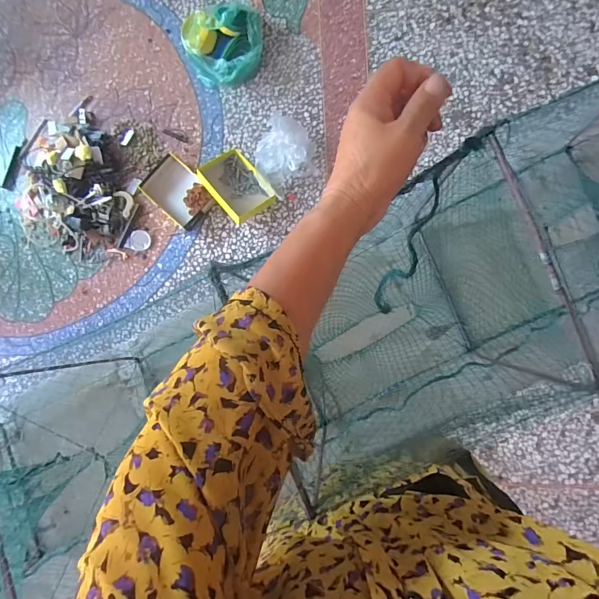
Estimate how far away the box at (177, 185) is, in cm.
133.1
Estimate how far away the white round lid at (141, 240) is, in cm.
134.0
